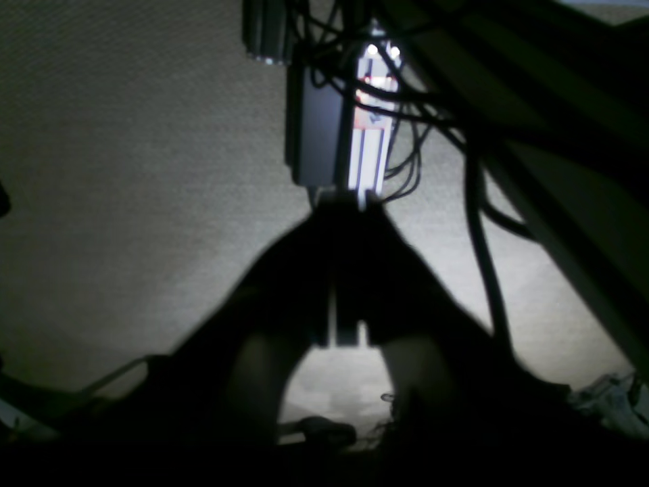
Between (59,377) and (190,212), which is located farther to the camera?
(59,377)

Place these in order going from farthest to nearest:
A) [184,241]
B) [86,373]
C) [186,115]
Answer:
[86,373] → [184,241] → [186,115]

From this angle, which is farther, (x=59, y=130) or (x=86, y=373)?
(x=86, y=373)

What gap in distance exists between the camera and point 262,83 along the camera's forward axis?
57.7 cm

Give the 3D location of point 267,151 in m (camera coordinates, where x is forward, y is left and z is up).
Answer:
(0.652, 0.099, 0.161)

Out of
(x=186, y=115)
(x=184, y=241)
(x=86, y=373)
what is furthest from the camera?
(x=86, y=373)

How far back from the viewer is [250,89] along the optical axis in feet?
1.91

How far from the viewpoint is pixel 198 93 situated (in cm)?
58.4

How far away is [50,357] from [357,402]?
36.44 inches

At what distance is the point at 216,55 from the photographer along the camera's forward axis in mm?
549

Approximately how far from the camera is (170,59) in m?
0.55

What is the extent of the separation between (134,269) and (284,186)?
393mm

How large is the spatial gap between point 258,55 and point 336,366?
0.90 meters

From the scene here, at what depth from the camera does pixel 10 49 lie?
0.54 m

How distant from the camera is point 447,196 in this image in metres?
0.75

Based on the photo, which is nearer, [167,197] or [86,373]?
[167,197]

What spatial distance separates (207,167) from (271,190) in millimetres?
119

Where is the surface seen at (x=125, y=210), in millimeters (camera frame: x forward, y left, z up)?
(718, 374, 63)

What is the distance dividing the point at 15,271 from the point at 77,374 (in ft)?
1.41

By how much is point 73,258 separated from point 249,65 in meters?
0.55

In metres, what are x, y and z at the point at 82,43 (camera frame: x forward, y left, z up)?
(0.535, 0.337, 0.280)

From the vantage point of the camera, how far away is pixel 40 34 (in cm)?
52.5

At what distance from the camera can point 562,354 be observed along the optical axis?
1261 millimetres
